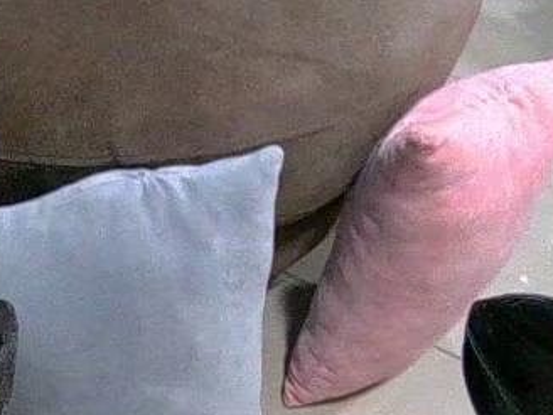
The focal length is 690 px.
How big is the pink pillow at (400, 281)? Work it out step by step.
True size ≈ 40.1 cm
Edges: (339, 397), (514, 66)
Size in the image = √((514 - 339)² + (397 - 66)²) = 374 px
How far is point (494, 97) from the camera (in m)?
0.639
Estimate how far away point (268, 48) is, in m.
0.564
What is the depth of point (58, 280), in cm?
48.1
